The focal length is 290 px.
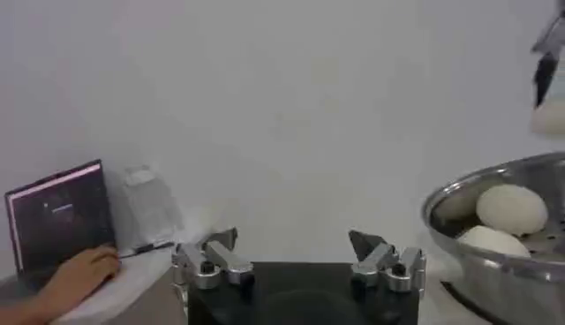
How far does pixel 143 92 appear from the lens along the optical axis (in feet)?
2.44

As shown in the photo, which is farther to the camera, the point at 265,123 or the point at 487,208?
the point at 265,123

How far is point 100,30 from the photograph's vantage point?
0.74 meters

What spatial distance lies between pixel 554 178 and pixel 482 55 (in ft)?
0.95

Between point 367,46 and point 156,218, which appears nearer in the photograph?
point 367,46

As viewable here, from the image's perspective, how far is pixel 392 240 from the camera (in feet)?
2.26

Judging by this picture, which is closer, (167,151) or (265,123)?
(265,123)

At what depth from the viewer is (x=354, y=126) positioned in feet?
2.14

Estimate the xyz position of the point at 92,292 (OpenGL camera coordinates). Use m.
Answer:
(-0.341, -0.235, -0.523)

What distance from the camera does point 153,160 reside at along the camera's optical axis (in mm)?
776

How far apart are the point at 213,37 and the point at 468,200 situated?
0.61m

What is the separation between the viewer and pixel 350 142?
2.170 feet

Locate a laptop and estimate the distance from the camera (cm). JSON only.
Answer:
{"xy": [56, 216], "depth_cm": 78.2}

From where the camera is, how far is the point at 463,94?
0.59 m

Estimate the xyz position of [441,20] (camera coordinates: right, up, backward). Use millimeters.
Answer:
(318, 280, -569)

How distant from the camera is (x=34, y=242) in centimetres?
80.0

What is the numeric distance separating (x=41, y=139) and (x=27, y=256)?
0.33 meters

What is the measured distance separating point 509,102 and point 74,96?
3.413 feet
